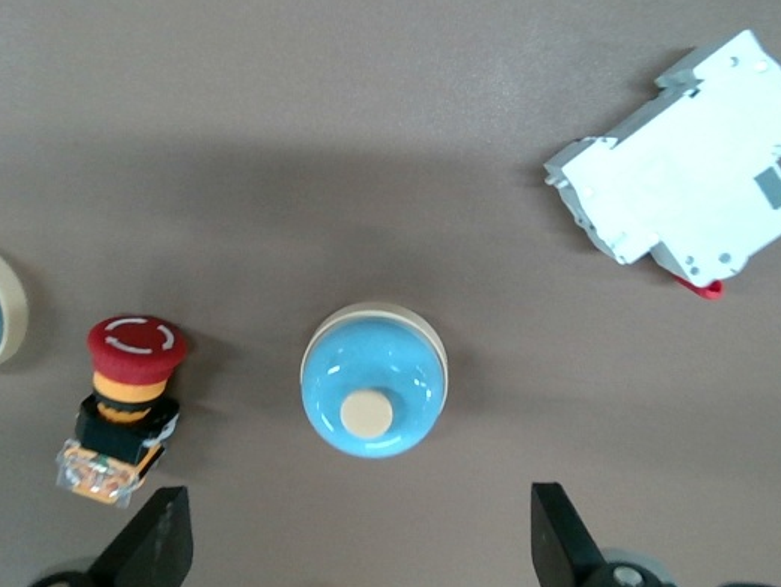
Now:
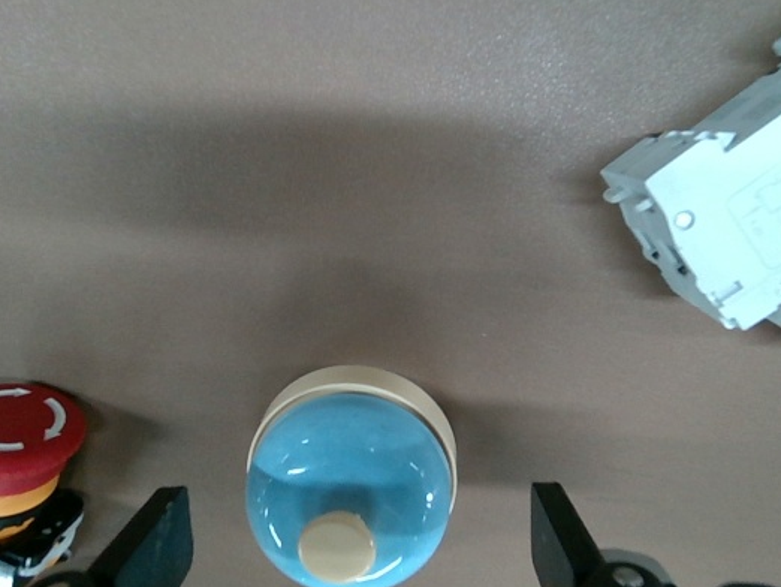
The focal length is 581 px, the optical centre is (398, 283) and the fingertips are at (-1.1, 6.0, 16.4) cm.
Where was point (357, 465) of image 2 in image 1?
[379, 362]
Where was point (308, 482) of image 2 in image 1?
[346, 373]
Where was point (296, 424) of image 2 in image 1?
[337, 337]
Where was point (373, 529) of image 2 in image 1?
[391, 402]
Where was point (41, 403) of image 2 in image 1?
[157, 329]
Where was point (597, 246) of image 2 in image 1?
[544, 216]
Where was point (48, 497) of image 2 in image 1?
[159, 396]
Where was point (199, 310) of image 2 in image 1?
[268, 265]
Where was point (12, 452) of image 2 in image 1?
[143, 355]
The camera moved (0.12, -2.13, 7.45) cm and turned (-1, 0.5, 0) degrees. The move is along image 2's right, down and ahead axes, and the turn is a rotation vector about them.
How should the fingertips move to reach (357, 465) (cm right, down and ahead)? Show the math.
Same point in image 1: (379, 362)
Lens distortion: small
Without the rotation = (379, 362) rotated by (1, -0.5, 0) degrees = (374, 352)
Shift in y = 352 − 465 = -113 px
Pixels from centre = 352 − 283 = 69 px
Depth = (focal length × move down − pixels from centre × move ahead) / shift = (581 × (-2.13) − 69 × 7.45) / (-113) = (-1237.53 − 514.05) / (-113) = -1751.58 / (-113) = 15.5 cm
Right of the camera = (x − centre x) × depth / focal length = (357 − 398) × 15.5 / 581 = -1.1 cm
Down from the camera = (y − centre y) × depth / focal length = (465 − 283) × 15.5 / 581 = 4.9 cm
From the fingertips = (right, down, depth) − fingertips = (-1.1, 4.9, 15.5) − (-1.1, 6.0, 16.4) = (0.0, -1.1, -0.9) cm
Between the fingers? maybe
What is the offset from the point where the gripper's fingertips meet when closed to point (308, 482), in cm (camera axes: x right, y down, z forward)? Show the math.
Same point in image 1: (346, 373)
Lens distortion: small
Without the rotation = (346, 373) rotated by (1, -0.5, 0) degrees = (341, 363)
Shift in y = 363 − 482 = -119 px
Pixels from centre = 363 − 283 = 80 px
Depth = (focal length × move down − pixels from centre × move ahead) / shift = (581 × (-2.13) − 80 × 7.45) / (-119) = (-1237.53 − 596) / (-119) = -1833.53 / (-119) = 15.4 cm
Right of the camera = (x − centre x) × depth / focal length = (308 − 398) × 15.4 / 581 = -2.4 cm
Down from the camera = (y − centre y) × depth / focal length = (482 − 283) × 15.4 / 581 = 5.3 cm
From the fingertips = (right, down, depth) − fingertips = (-2.4, 5.3, 15.4) − (-1.1, 6.0, 16.4) = (-1.3, -0.7, -1.0) cm
Between the fingers? yes
